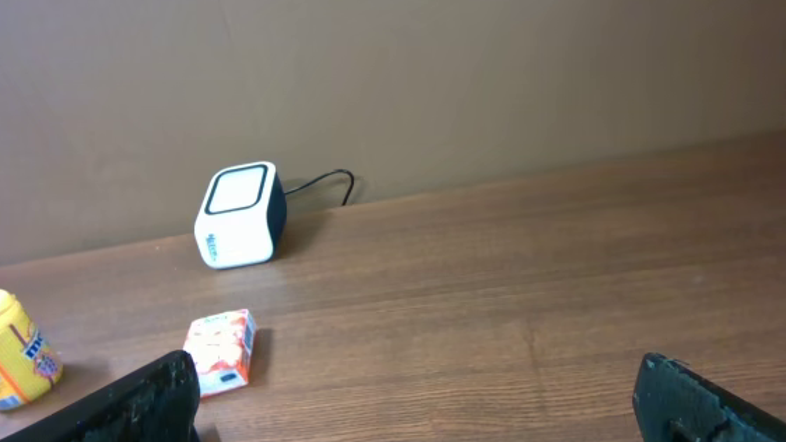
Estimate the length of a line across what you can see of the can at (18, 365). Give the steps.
Real size ≈ 8.8 cm
Edges: (18, 301), (18, 406)
Size in the image = 406 − 301 = 105 px
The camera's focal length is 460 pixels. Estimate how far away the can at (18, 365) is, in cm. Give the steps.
Distance = focal length × real size / size in the image = 460 × 8.8 / 105 = 38.6 cm
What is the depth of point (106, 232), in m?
0.679
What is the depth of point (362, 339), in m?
0.385
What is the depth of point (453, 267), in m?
0.456
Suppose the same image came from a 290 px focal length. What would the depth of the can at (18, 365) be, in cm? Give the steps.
Distance = focal length × real size / size in the image = 290 × 8.8 / 105 = 24.3 cm
